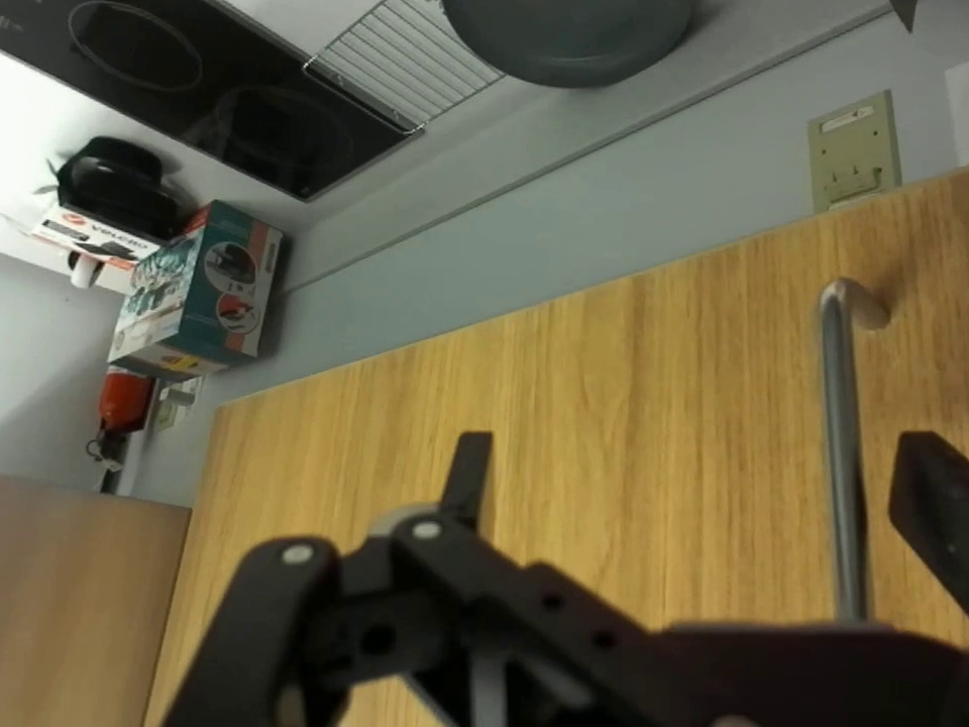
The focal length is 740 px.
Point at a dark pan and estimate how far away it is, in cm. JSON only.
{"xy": [572, 34], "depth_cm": 78.6}
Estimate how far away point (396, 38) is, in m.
0.851
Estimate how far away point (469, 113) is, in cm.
95.6
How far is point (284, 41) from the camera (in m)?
0.872
